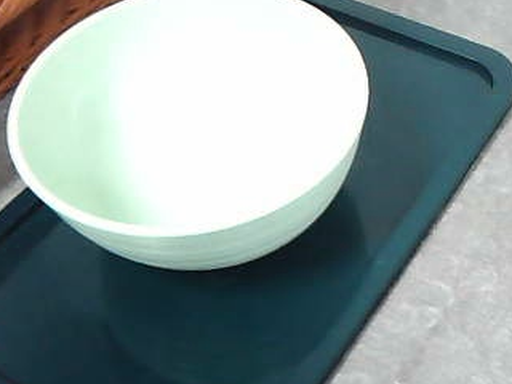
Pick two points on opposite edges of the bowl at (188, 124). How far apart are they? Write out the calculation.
True size: about 12.5 cm
Edge pixels: (8, 127), (360, 127)
Apparent size = 360 - 8 = 352 px
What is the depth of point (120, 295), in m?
0.295
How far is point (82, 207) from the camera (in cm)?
27.3
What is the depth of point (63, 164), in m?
0.277
